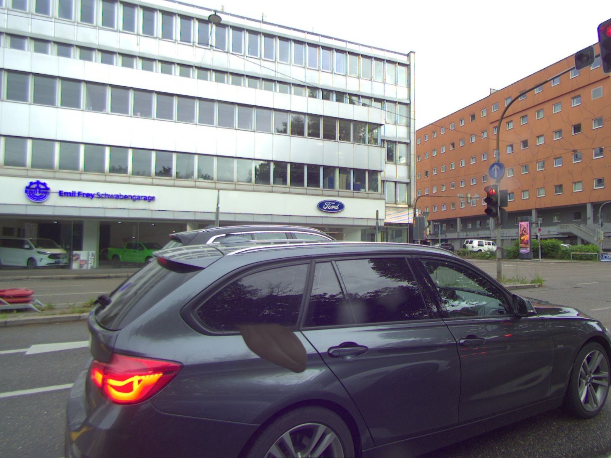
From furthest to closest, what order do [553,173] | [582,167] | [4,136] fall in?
[553,173] → [582,167] → [4,136]

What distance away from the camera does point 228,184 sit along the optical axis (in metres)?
24.8

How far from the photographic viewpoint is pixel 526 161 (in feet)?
194

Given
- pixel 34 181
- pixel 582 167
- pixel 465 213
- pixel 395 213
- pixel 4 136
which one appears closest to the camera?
pixel 34 181

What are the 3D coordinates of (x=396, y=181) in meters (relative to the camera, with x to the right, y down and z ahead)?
(8.22, -4.16, 33.69)

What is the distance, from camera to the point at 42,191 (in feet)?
70.2

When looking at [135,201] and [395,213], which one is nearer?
[135,201]

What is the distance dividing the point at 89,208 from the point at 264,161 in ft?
39.3

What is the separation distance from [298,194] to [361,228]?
311 inches

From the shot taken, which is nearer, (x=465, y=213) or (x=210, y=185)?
(x=210, y=185)

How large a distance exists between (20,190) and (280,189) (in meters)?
14.7

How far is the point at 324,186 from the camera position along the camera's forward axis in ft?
89.2

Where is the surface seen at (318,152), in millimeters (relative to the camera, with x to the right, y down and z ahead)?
(964, -5313, 27119)

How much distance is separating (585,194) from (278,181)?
151 ft

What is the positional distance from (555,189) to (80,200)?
2350 inches

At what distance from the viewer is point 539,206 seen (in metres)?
60.1

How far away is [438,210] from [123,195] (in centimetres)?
6840

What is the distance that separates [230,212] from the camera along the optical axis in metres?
24.8

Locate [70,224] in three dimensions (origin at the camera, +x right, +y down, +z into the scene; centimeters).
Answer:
(-2124, -35, 3494)

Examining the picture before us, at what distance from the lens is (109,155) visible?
2536 cm

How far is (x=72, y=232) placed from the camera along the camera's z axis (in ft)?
114

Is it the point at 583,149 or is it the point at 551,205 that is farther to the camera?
the point at 551,205

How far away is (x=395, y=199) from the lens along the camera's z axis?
33.5m
